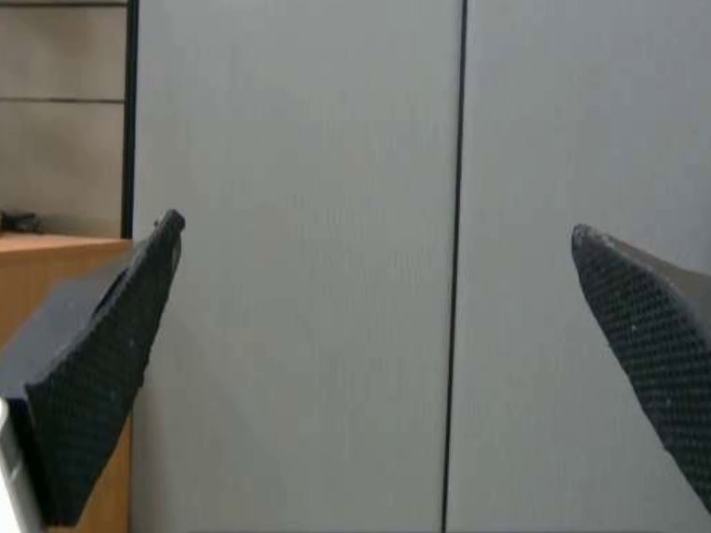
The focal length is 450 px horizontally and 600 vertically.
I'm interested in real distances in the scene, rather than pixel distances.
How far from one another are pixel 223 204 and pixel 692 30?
73.1 centimetres

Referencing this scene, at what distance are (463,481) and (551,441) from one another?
14.2 centimetres

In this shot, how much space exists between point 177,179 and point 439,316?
1.509 feet

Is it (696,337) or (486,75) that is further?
(486,75)

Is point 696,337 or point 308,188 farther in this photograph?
point 308,188

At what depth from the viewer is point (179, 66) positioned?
0.74 meters

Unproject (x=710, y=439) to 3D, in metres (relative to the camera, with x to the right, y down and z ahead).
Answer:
(0.065, 0.024, 0.085)

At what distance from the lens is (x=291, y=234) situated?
0.73 meters

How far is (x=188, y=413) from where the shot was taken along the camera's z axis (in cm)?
77.3

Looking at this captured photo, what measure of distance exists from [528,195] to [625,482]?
356 mm

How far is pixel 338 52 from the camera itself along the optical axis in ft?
2.33

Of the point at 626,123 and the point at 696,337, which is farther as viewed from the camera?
the point at 626,123

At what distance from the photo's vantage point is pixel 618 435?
69.5 cm

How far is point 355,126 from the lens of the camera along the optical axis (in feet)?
2.34

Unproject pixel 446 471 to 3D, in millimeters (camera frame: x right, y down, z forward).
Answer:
(143, 243, 730)

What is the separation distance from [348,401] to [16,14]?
0.76 m

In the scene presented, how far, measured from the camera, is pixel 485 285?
2.315 feet

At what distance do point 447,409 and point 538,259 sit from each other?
0.22 m

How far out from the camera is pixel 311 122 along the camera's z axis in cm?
72.0

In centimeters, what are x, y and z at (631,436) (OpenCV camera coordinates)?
(41.3, 19.1, 69.3)

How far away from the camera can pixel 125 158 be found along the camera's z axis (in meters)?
0.76
